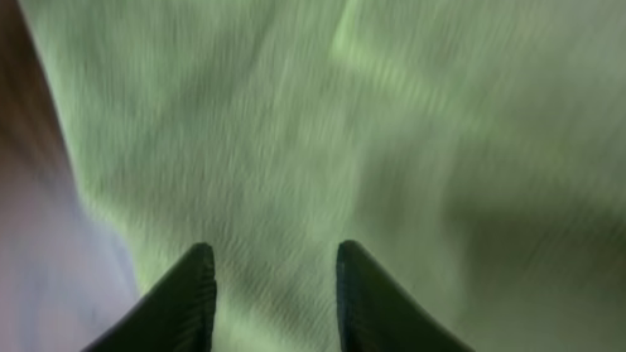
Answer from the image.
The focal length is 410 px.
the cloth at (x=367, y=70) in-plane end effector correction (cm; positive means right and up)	+3.3, +2.9
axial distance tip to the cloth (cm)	6.4
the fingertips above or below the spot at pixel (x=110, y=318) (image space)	above
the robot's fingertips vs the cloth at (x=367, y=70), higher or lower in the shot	lower
